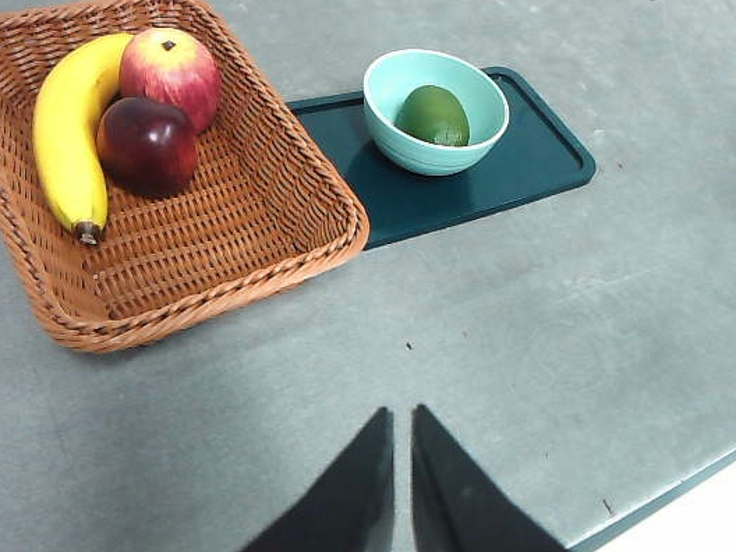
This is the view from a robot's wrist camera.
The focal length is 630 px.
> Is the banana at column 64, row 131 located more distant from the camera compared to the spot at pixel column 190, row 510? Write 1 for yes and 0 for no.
1
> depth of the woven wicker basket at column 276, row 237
453 millimeters.
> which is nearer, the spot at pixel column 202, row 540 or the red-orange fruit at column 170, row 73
The spot at pixel column 202, row 540.
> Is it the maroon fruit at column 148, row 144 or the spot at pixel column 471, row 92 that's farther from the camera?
The spot at pixel column 471, row 92.
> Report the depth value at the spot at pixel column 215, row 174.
475 millimeters.
